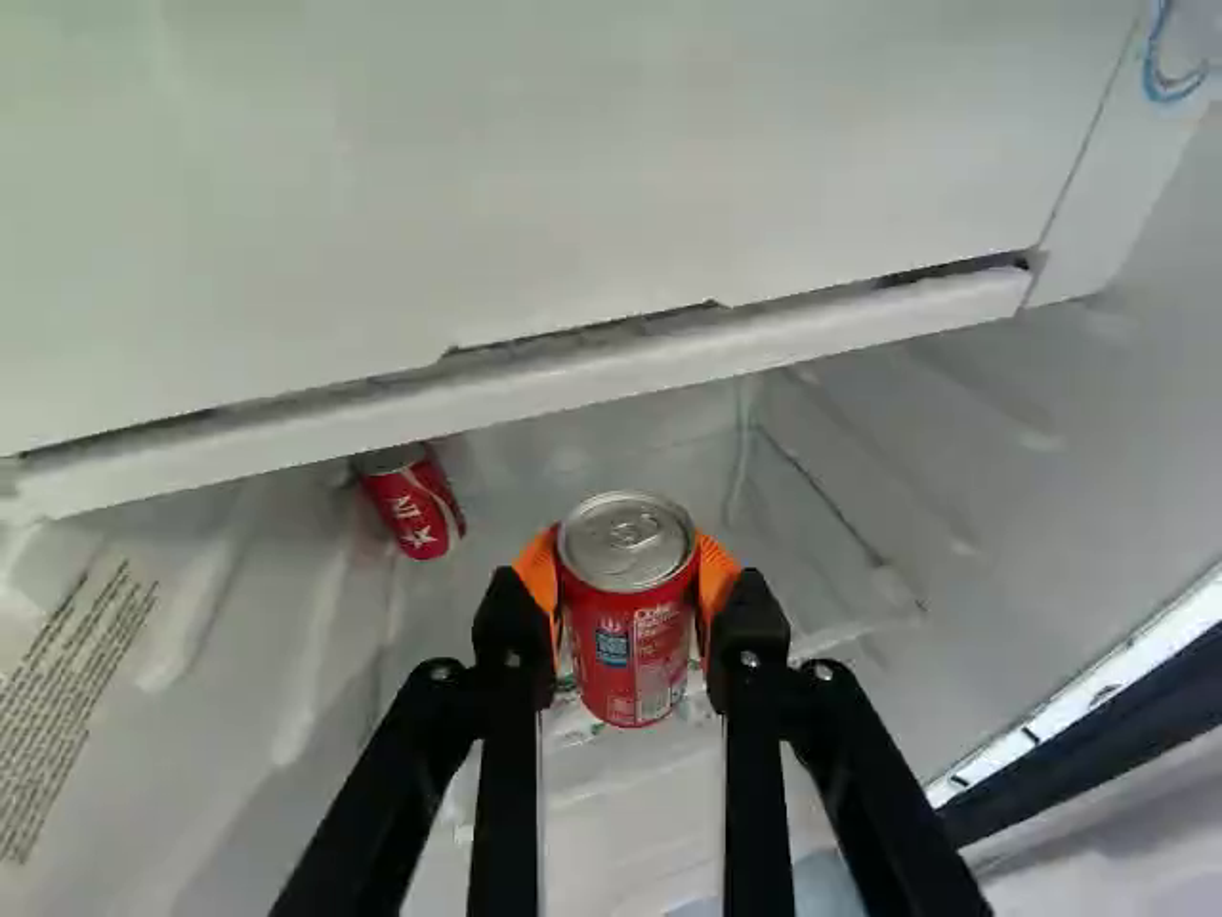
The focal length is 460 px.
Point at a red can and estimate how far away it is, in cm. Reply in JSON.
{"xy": [625, 545], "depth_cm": 15.9}
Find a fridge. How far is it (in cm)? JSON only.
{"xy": [778, 258], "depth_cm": 13.1}
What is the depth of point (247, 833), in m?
0.185
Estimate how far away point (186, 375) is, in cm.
10.4
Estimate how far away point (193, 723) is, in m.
0.172
